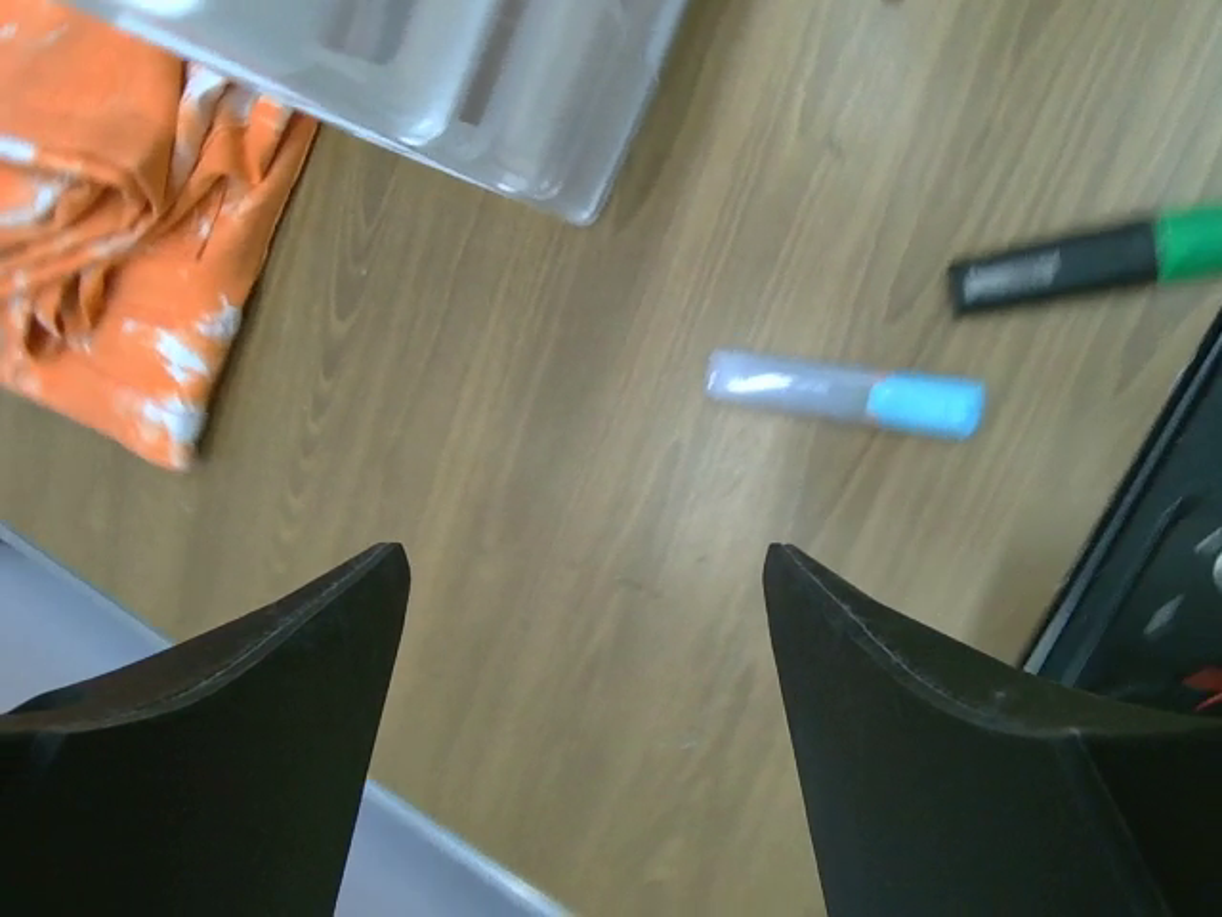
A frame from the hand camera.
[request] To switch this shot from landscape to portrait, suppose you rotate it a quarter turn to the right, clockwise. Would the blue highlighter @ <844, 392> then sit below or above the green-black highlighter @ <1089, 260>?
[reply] above
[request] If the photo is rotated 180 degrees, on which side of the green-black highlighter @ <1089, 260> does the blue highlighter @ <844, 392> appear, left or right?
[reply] right
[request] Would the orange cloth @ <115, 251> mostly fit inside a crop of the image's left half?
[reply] yes
